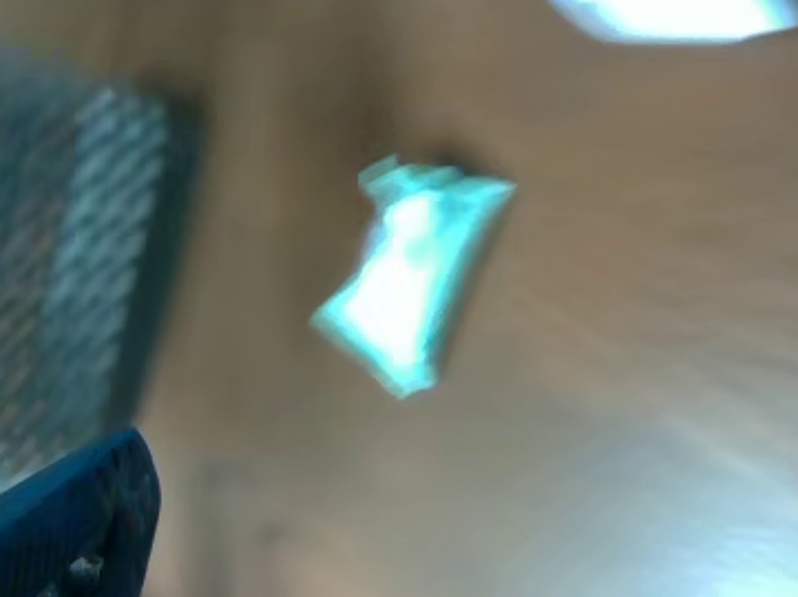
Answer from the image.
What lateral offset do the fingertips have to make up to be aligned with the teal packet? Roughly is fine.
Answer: 7 centimeters to the left
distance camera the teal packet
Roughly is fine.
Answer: 42 centimeters
